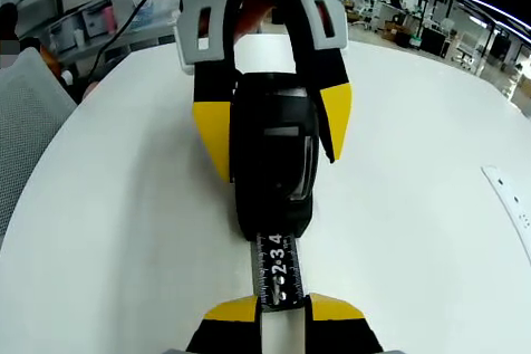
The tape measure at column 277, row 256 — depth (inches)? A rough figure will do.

5 in

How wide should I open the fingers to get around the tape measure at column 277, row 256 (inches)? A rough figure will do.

1 in

